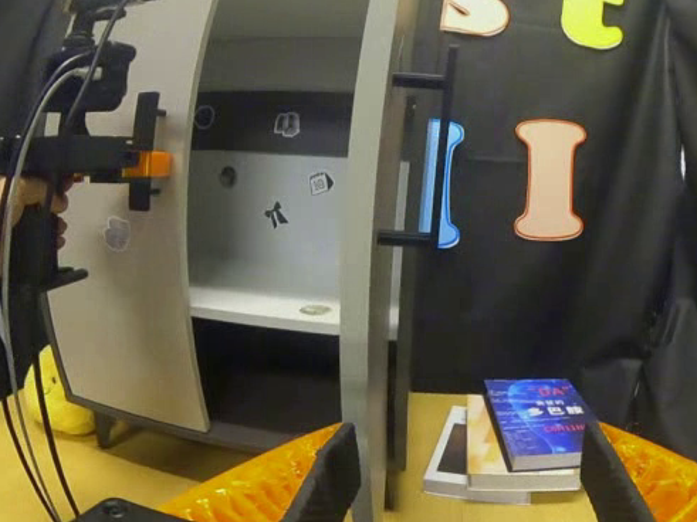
depth of the cabinet at (273,187):
573mm
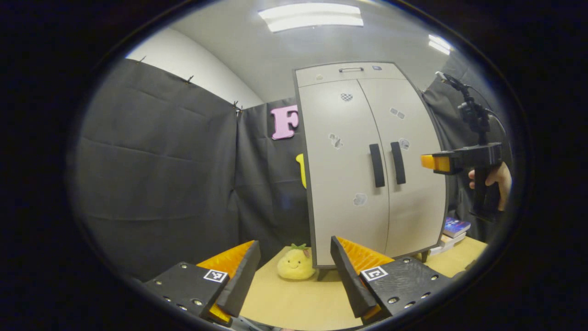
depth of the spot at pixel (313,99):
550mm
